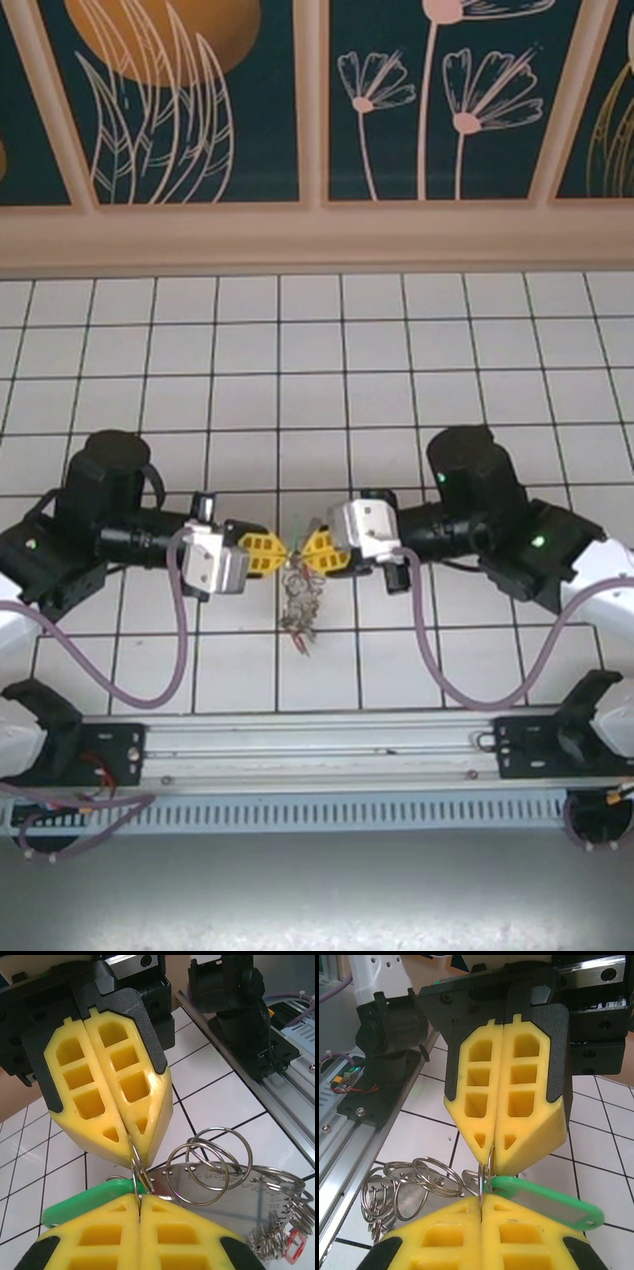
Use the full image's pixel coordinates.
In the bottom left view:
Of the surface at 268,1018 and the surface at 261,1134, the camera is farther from the surface at 268,1018.
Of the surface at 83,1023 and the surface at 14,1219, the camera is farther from the surface at 14,1219.
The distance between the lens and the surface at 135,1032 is 10.5 cm.
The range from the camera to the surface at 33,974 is 11.6 cm.
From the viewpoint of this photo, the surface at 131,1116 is 10.0 cm away.
